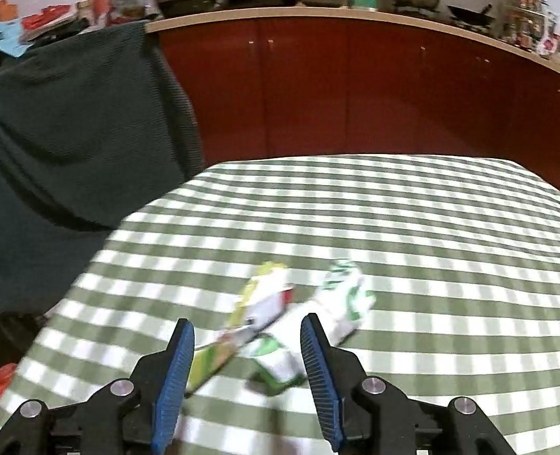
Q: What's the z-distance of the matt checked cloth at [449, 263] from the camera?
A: 22.6 cm
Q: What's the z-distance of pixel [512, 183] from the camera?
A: 37.1 cm
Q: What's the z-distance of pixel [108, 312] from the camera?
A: 19.2 cm
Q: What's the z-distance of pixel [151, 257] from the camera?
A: 23.6 cm
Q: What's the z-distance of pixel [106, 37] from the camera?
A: 85.8 cm
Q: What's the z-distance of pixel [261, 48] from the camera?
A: 102.3 cm
